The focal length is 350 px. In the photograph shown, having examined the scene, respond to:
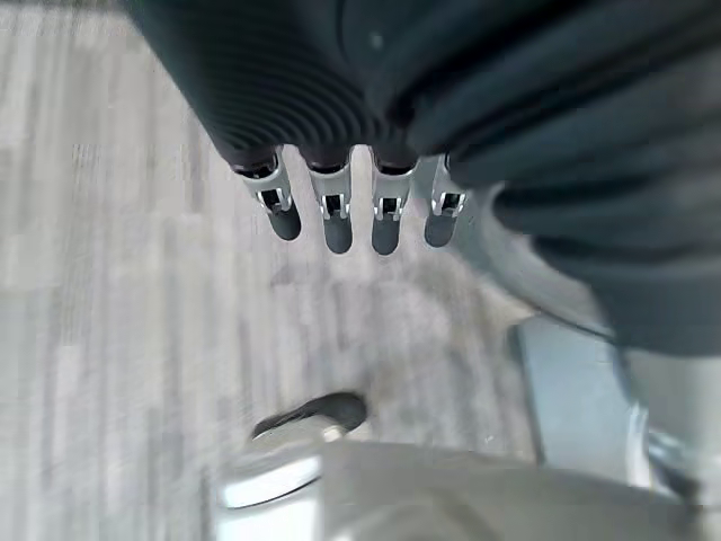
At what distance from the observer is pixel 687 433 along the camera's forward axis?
0.13 metres

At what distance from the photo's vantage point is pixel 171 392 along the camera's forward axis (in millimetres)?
506

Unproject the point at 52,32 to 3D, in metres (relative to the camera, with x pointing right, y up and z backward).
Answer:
(-0.526, 0.431, -0.575)

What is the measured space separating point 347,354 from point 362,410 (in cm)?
9.1

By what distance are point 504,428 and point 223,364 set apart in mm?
483

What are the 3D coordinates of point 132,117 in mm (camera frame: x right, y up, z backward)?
(-386, 283, -577)

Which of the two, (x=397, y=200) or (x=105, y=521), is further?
(x=105, y=521)

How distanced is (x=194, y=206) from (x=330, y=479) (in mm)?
536

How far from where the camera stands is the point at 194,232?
56.0 centimetres

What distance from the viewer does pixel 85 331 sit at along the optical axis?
0.50 meters

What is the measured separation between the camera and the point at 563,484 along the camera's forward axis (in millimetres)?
141

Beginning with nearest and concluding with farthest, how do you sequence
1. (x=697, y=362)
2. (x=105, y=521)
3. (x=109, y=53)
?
(x=697, y=362) < (x=105, y=521) < (x=109, y=53)

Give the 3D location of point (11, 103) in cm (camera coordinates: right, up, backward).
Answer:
(-55.1, 29.0, -53.5)

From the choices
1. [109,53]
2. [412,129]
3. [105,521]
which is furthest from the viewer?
[109,53]

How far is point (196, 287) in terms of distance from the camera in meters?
0.54

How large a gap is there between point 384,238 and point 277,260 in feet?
1.41

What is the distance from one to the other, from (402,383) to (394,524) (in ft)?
1.55

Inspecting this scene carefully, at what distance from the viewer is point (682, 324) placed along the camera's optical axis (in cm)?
8.9

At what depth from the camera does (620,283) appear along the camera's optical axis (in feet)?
0.27

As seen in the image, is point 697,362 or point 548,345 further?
point 548,345

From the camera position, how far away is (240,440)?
0.51 metres

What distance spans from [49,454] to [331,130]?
61.3 cm
